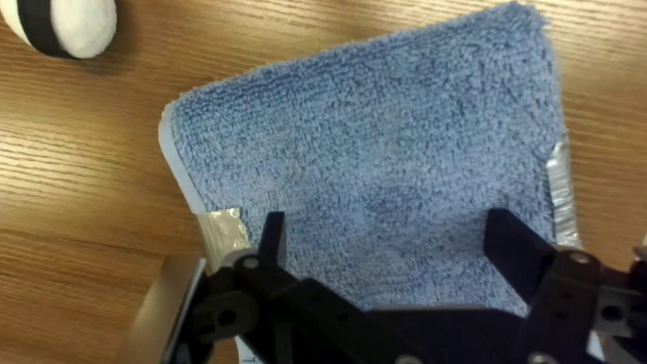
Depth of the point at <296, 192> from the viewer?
about 17.9cm
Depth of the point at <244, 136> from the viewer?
about 17.4cm
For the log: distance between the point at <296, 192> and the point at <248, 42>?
about 8.0cm
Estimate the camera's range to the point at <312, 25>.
about 18.2cm
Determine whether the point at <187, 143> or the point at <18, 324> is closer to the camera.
the point at <187, 143>
